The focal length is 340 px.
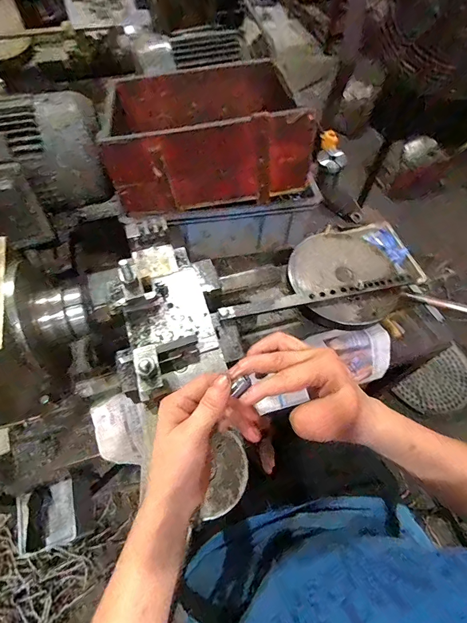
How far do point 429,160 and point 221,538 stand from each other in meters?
2.052

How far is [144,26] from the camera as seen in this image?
1168mm

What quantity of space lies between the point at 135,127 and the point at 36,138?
215 mm

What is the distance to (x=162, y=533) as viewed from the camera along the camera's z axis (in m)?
0.258

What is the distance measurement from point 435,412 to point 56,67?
1.764 meters

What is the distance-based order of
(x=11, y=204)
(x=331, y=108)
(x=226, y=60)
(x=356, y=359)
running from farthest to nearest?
(x=331, y=108), (x=226, y=60), (x=356, y=359), (x=11, y=204)

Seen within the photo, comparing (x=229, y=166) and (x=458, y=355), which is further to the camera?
(x=458, y=355)

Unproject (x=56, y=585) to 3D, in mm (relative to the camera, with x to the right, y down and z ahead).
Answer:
(-529, 820, 1010)

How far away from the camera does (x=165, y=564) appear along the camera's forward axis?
0.869 feet

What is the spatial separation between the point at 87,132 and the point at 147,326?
0.369 m

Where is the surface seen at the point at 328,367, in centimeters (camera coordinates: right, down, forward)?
(8.0, 4.7, 28.3)

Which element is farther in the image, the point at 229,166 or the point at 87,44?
the point at 87,44

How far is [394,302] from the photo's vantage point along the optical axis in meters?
0.574

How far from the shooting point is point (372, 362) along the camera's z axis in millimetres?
635

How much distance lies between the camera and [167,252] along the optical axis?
582 mm

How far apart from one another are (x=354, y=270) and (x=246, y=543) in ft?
1.520

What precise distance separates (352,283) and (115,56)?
0.973m

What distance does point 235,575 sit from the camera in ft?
1.500

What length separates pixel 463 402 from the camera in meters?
1.385

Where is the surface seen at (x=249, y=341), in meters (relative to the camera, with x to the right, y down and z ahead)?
(0.027, 0.050, 0.556)

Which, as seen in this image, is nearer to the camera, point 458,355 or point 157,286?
point 157,286

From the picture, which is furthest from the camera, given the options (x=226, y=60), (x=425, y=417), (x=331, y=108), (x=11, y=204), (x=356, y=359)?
(x=331, y=108)

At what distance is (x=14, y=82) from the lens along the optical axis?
984mm
